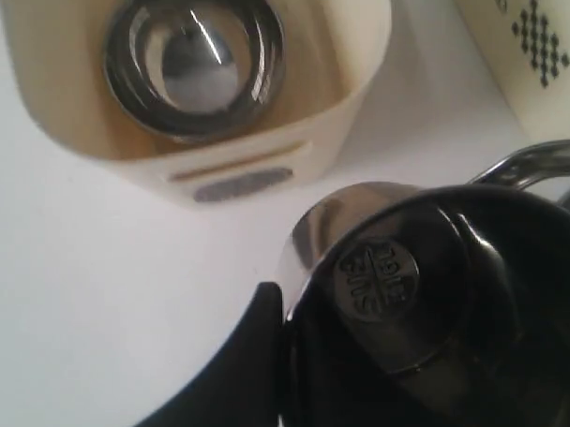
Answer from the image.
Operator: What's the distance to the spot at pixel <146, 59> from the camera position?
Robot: about 32.8 cm
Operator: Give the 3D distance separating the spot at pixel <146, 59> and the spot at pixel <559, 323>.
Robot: about 29.8 cm
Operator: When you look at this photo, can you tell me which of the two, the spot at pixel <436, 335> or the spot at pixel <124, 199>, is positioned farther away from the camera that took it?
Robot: the spot at pixel <124, 199>
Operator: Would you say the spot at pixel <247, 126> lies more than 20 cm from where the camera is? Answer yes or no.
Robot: yes
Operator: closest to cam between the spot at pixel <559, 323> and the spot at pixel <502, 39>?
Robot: the spot at pixel <559, 323>
